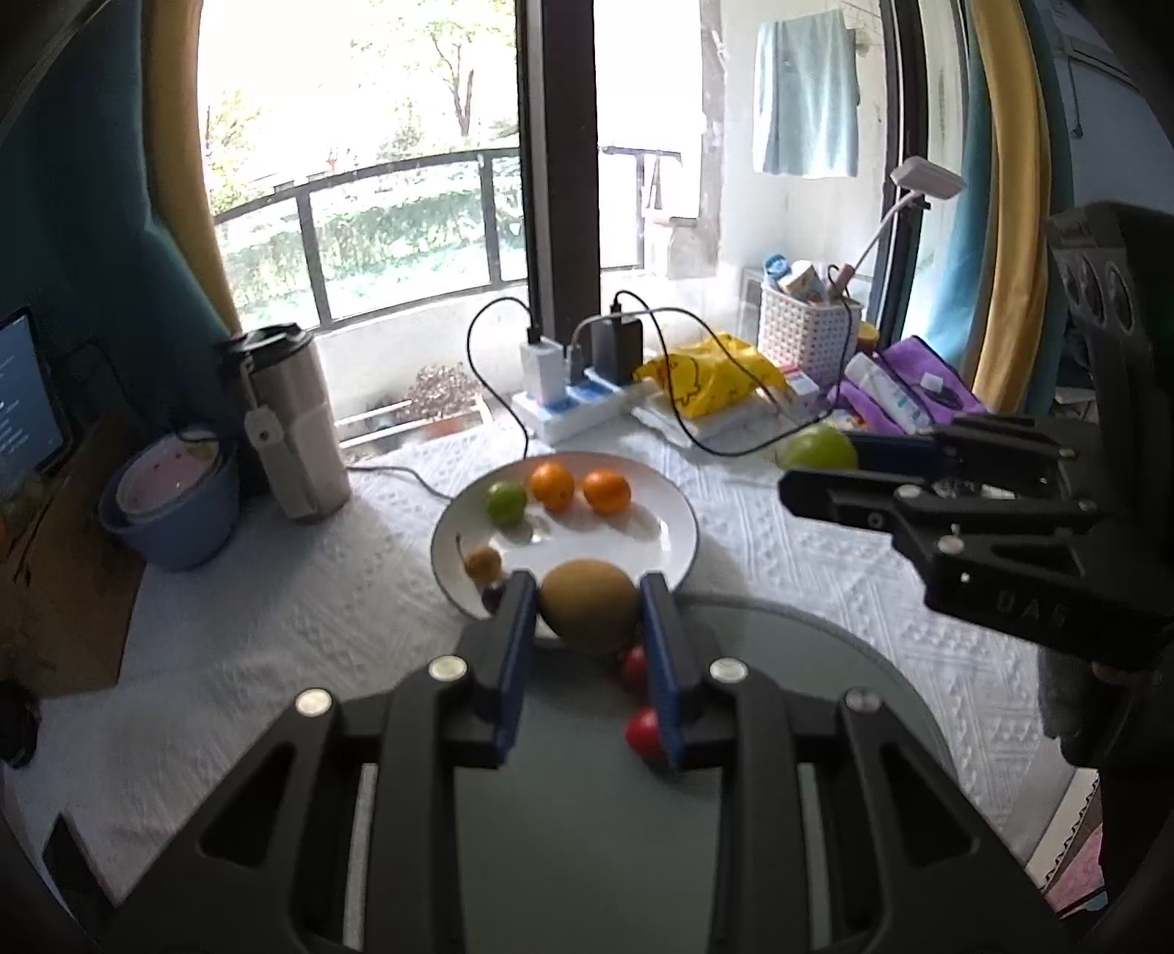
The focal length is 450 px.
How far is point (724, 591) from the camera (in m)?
0.28
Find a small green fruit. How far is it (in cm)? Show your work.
Location: (507, 502)
Edge pixels: (506, 481), (506, 528)
Size in pixels = 528 - 481 = 47 px
Physical size ≈ 3.5 cm
Distance = focal length · physical size / size in pixels = 450 · 3.5 / 47 = 33.5 cm
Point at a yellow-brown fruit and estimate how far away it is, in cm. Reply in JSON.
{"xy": [588, 602], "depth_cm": 11.0}
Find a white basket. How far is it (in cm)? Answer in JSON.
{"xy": [800, 322], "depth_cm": 43.0}
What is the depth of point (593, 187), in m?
0.43
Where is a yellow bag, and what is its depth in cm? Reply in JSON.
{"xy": [705, 381], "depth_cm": 40.0}
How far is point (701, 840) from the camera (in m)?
0.16
